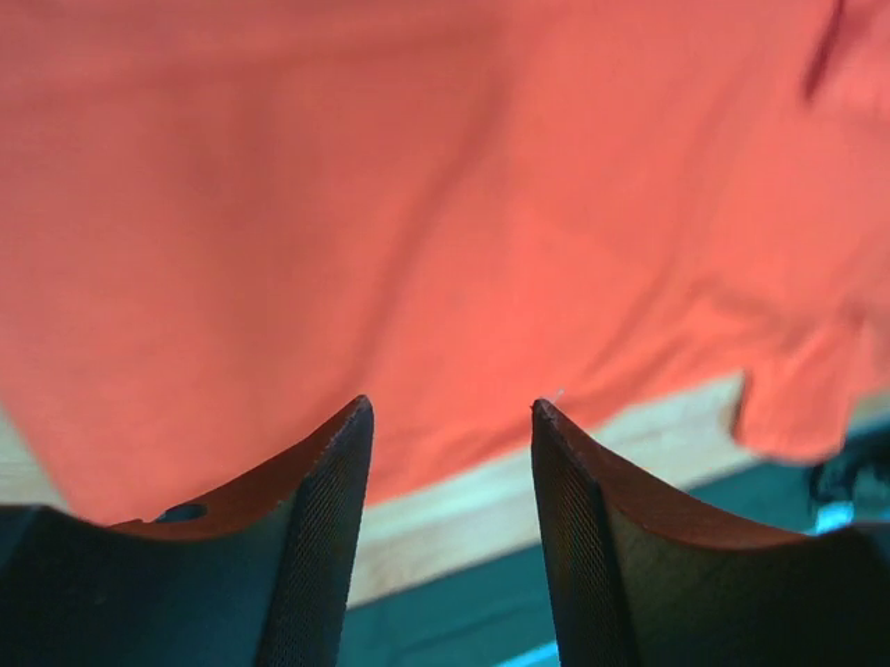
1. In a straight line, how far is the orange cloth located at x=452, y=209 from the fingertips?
Approximately 4.4 inches.
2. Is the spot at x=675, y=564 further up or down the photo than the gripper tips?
Down.
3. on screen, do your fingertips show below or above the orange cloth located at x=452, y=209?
Below.
